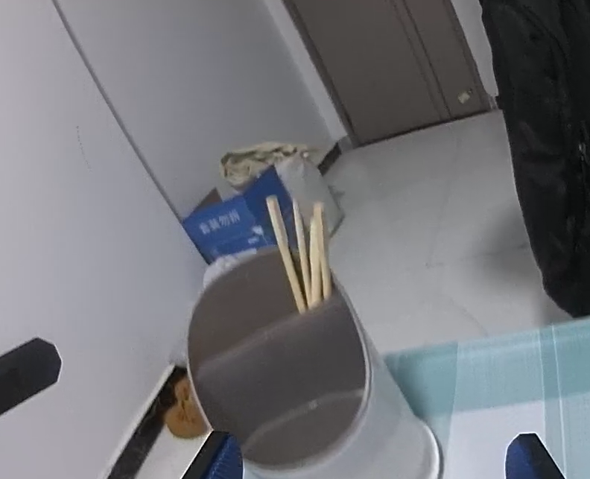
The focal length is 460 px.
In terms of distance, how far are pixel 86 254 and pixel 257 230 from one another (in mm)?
535

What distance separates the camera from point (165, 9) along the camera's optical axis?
5.557ft

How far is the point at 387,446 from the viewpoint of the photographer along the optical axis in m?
0.23

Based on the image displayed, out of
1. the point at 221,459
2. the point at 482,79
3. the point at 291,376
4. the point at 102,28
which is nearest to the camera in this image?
the point at 221,459

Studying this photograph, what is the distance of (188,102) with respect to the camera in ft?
5.64

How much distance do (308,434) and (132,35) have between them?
1.68 meters

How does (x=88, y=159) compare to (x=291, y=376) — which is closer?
(x=291, y=376)

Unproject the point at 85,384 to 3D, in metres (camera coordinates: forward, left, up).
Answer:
(1.104, 0.578, -0.358)

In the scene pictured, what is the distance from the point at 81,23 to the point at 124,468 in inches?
54.70

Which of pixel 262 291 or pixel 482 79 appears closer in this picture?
pixel 262 291

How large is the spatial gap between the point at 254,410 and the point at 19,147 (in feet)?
3.82

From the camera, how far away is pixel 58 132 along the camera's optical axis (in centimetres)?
120.6

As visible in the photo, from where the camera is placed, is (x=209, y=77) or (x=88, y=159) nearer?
(x=88, y=159)

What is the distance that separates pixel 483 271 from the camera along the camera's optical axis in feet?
3.72

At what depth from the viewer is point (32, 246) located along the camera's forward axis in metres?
1.08

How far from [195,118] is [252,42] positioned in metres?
0.72

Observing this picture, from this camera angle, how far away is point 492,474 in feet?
0.83

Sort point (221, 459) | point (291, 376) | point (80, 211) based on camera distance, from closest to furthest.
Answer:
point (221, 459), point (291, 376), point (80, 211)

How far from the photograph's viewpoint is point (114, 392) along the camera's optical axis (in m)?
1.17

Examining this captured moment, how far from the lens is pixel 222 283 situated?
0.969ft

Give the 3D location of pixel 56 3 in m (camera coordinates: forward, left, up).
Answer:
(1.238, 0.819, 0.807)

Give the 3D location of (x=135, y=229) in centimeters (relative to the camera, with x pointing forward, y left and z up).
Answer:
(138.3, 49.9, 4.6)

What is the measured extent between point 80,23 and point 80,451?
4.296 feet
